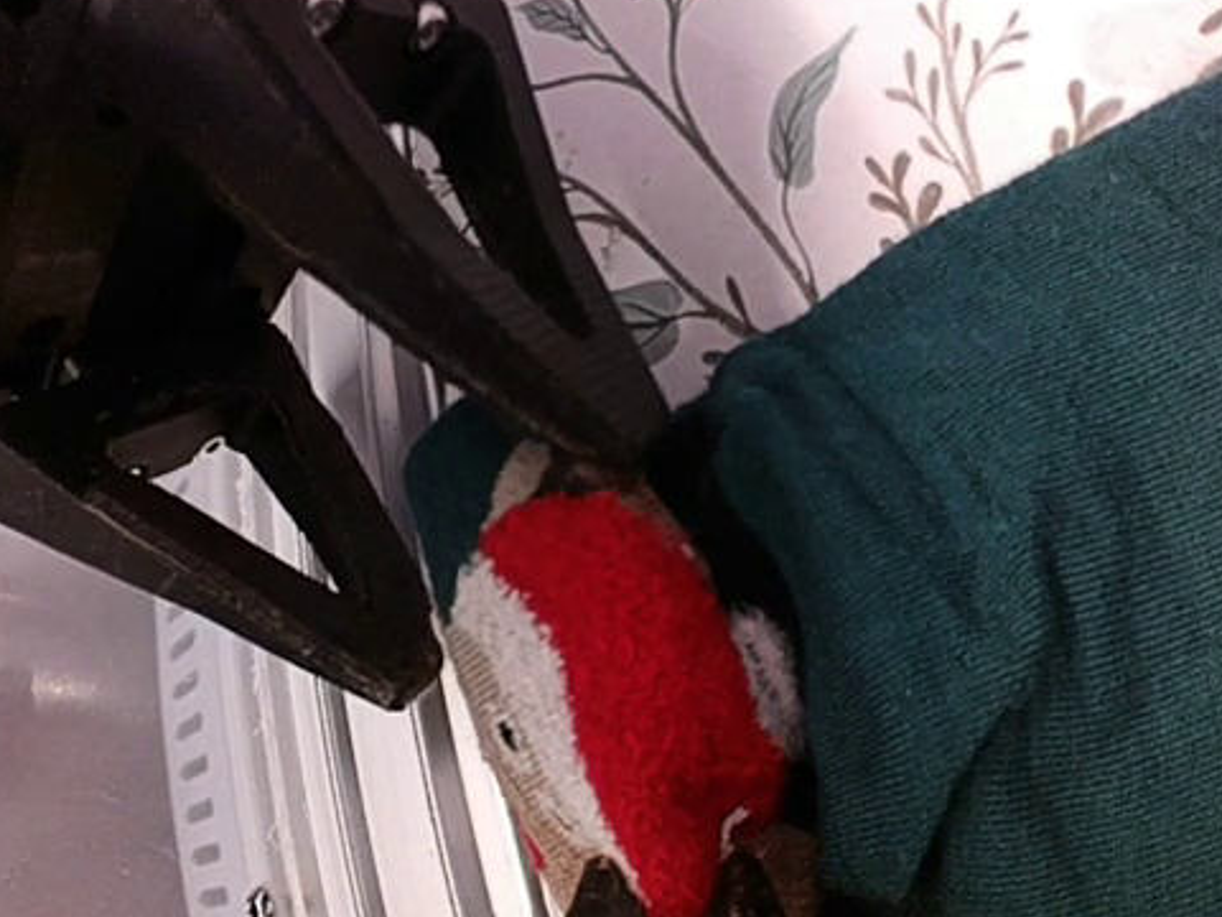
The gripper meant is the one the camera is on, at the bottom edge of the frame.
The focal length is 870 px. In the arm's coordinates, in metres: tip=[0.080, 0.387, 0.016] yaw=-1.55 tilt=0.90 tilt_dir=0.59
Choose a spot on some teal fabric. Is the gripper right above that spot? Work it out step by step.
Teal fabric: pixel (1121, 426)
Spot straight below the gripper: (733, 869)
Gap right in the image ≈ 0.053 m
Gap up in the image ≈ 0.048 m
Image right, in the arm's axes = (cos(yaw), sin(yaw)) = (cos(-1.55), sin(-1.55)) = (0.021, -1.000)
Image up, in the arm's axes = (-sin(yaw), cos(yaw)) = (1.000, 0.021)
Move = gap right · image right + gap up · image up = 0.053 · (0.021, -1.000) + 0.048 · (1.000, 0.021) = (0.049, -0.052) m
Target = tip + move = (0.080, 0.387) + (0.049, -0.052) = (0.129, 0.335) m
Distance to move = √(0.049² + (-0.052)²) = 0.071 m
Lined up (within 0.02 m)? 0.071 ≥ 0.02, so no
